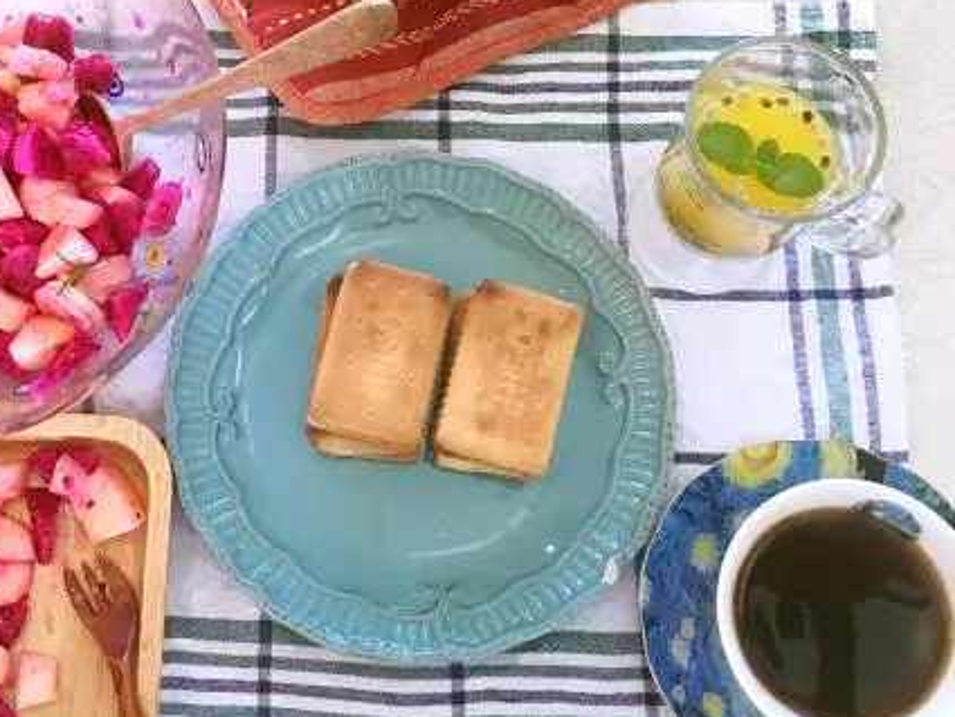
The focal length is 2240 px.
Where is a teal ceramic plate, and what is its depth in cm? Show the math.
Pixel: (419, 513)
Opposite edges: (261, 207), (558, 621)
Size in the image = sqrt((558 - 261)^2 + (621 - 207)^2) = 510 px
Actual size: about 20.5 cm
Depth = focal length * actual size / size in the image = 2240 * 20.5 / 510 = 90.0 cm
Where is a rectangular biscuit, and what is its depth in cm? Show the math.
Pixel: (378, 362)
Opposite edges: (358, 455), (396, 268)
Size in the image = sqrt((396 - 358)^2 + (455 - 268)^2) = 191 px
Actual size: about 7.5 cm
Depth = focal length * actual size / size in the image = 2240 * 7.5 / 191 = 88.0 cm
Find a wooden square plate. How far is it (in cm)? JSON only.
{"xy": [46, 630], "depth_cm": 89.8}
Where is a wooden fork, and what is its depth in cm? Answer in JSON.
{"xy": [120, 655], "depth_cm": 86.9}
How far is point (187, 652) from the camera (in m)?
0.905
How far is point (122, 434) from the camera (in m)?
0.890
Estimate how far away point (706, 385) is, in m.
0.927
